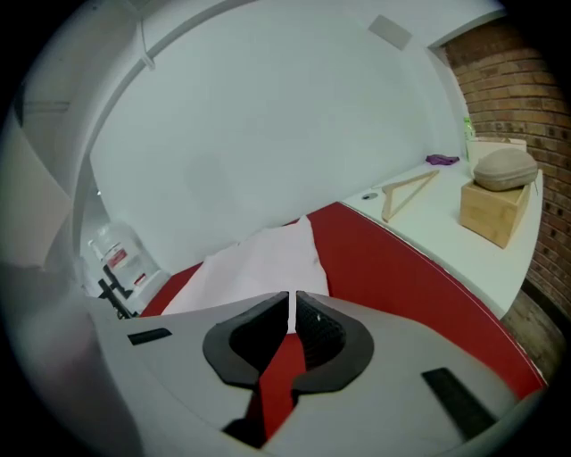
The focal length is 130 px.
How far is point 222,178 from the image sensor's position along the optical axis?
0.55m

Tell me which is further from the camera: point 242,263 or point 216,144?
point 216,144

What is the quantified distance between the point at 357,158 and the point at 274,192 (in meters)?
0.39

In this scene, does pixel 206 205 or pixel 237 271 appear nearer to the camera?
pixel 237 271

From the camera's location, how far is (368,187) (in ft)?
1.79

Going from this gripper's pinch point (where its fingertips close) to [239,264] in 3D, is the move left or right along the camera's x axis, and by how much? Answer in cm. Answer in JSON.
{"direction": "left", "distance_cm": 16.4}

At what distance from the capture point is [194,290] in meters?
0.41

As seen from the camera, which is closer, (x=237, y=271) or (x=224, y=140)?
(x=237, y=271)

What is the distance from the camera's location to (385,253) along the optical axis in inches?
9.07

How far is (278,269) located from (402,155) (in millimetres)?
750

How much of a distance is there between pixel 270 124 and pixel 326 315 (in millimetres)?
630

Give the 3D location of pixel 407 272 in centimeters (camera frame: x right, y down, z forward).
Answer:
(19.1, 7.4, 17.4)

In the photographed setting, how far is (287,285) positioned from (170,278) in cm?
95.1

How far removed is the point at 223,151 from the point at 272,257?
49.8 centimetres

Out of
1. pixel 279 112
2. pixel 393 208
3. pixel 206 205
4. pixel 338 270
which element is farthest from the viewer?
pixel 206 205

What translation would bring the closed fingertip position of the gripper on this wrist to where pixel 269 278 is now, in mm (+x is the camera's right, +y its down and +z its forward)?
(-41, 67, 193)

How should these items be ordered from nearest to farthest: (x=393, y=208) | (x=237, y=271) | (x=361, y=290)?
(x=361, y=290) < (x=393, y=208) < (x=237, y=271)

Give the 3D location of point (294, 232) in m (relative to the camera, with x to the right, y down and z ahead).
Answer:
(0.015, 0.018, 0.466)

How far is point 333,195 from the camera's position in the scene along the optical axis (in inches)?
22.62

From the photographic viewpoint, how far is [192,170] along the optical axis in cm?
53.0

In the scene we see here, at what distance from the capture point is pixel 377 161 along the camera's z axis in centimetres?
51.6

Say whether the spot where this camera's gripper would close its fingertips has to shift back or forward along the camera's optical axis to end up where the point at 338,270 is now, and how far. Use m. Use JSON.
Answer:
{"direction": "forward", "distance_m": 0.148}

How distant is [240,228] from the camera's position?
2.072 feet

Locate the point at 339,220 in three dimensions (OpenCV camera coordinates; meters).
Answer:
(0.161, -0.024, 0.430)

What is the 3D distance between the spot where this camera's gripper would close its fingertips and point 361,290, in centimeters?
16.0

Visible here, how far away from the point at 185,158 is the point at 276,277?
0.68 m

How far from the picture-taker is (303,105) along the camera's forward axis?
44.3 centimetres
